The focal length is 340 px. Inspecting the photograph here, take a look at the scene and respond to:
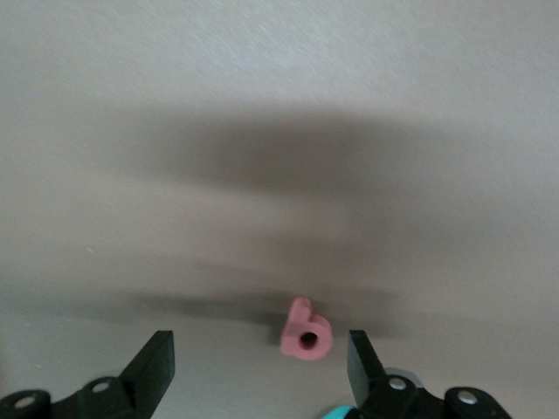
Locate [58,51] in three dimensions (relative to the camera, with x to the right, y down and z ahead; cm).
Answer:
(-9.4, -6.8, 14.0)

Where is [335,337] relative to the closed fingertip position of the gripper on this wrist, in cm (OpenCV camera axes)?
(4.0, 0.7, 2.4)

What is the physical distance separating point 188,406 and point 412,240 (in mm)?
167

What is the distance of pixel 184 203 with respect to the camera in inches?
6.40

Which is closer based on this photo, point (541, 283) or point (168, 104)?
point (168, 104)

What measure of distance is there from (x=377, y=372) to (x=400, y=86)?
114mm

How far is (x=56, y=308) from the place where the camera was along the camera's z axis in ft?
0.605

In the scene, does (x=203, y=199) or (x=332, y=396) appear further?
(x=332, y=396)

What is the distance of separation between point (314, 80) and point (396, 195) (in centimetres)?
6.5

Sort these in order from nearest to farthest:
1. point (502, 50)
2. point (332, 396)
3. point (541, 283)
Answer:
point (502, 50), point (541, 283), point (332, 396)

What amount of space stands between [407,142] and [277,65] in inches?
2.61

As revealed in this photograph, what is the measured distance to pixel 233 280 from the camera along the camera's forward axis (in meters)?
0.177

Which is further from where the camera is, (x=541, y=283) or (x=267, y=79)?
(x=541, y=283)

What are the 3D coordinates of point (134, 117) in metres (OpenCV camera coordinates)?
(-0.066, -0.042, 0.149)

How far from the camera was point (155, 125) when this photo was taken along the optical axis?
0.150 meters

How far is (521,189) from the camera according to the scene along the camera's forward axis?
0.158 metres

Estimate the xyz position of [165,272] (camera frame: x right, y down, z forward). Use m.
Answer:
(-0.061, 0.031, 0.176)

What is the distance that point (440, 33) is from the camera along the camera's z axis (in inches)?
5.36

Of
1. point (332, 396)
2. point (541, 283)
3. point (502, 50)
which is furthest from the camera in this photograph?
point (332, 396)

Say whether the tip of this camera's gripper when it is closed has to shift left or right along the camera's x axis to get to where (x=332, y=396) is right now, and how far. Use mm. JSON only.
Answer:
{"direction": "right", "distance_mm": 41}

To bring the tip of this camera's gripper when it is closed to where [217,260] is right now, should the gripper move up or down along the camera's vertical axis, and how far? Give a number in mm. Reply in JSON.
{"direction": "up", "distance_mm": 38}

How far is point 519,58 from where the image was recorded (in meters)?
0.139

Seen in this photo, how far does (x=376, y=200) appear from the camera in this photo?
161 millimetres

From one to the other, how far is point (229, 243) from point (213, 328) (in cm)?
5.3

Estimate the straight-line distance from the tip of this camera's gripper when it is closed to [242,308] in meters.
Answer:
0.024

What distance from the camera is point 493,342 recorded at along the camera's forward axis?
187mm

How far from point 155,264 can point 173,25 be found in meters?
0.111
